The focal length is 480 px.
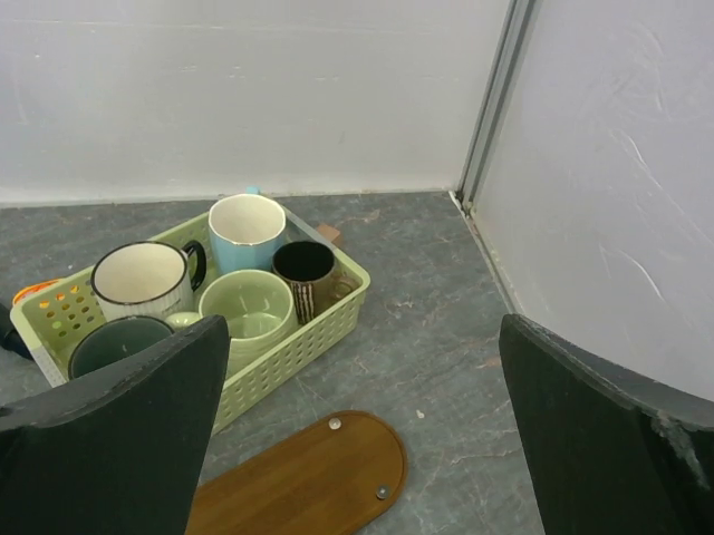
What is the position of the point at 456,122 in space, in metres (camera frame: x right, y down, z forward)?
(0.150, -0.218, 0.721)

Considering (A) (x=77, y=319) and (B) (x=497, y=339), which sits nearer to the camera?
(A) (x=77, y=319)

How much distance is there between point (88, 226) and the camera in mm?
658

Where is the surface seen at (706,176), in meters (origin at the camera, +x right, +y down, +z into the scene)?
(0.275, -0.071, 0.370)

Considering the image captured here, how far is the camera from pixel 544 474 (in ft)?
0.364

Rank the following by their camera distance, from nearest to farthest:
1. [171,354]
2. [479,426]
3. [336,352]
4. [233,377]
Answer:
[171,354]
[233,377]
[479,426]
[336,352]

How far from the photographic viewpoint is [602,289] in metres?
0.497

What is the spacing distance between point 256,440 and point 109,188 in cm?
45.4

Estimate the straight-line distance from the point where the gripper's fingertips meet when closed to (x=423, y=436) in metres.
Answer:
0.374

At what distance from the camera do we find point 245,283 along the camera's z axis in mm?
498

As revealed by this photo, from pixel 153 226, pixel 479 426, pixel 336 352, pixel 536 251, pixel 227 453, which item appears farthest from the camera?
pixel 153 226

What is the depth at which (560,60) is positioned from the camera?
0.548 m

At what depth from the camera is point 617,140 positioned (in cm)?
46.6

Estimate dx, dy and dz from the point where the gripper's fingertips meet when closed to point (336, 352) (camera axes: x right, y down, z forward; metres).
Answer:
(-0.025, 0.080, 0.398)

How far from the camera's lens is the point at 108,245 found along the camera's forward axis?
25.07 inches

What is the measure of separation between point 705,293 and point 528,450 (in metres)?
0.346

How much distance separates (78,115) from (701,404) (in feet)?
2.395

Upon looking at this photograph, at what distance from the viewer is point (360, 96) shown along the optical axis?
67.1cm

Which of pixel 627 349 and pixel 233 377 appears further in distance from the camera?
pixel 627 349

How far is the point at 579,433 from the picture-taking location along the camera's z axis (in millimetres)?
93

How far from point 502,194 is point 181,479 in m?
0.668

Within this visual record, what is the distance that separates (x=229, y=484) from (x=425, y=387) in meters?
0.222

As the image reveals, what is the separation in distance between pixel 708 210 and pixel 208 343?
0.402 m

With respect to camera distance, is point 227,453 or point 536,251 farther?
point 536,251

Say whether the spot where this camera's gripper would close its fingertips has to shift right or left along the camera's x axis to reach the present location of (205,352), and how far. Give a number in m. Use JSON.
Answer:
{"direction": "left", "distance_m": 0.042}

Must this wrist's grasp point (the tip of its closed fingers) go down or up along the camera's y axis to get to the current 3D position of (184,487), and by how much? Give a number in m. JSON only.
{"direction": "down", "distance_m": 0.035}

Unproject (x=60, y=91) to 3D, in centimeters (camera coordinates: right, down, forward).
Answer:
(-37.1, -22.0, 61.0)
